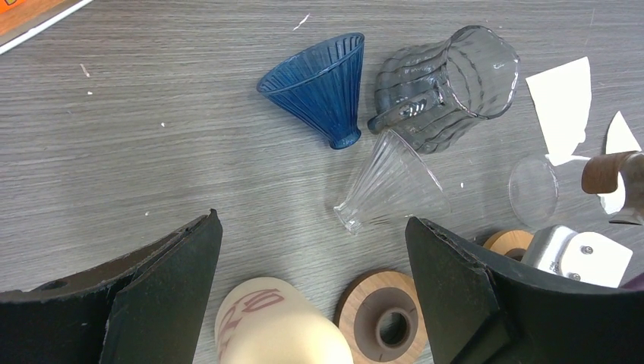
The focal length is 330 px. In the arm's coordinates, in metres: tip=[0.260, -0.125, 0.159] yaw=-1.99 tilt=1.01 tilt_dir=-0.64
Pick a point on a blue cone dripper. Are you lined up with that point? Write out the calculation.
Blue cone dripper: at (311, 83)
Spot straight below the gripper: (261, 219)
Gap right in the picture ≈ 0.024 m
Gap up in the picture ≈ 0.099 m
Picture right, in the arm's axes = (cos(yaw), sin(yaw)) = (cos(-1.99), sin(-1.99)) = (-0.407, -0.913)
Picture up, in the arm's axes = (-sin(yaw), cos(yaw)) = (0.913, -0.407)
Move = gap right × picture right + gap up × picture up = 0.024 × (-0.407, -0.913) + 0.099 × (0.913, -0.407) = (0.081, -0.062) m
Goal = tip + move = (0.260, -0.125) + (0.081, -0.062) = (0.341, -0.187) m
Distance to move = √(0.081² + (-0.062)²) = 0.102 m
Lined up (within 0.02 m)? 0.102 ≥ 0.02, so no
